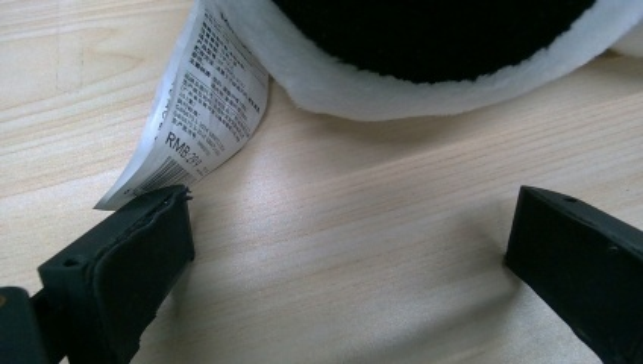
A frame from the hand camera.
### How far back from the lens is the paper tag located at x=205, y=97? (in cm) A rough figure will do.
9 cm

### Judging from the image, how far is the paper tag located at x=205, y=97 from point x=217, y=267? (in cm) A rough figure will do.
5 cm

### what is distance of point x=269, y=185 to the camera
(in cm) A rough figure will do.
11 cm

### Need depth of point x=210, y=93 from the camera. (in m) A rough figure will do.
0.09 m

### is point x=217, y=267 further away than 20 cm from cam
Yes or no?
No

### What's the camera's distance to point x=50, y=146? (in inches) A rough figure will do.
5 in

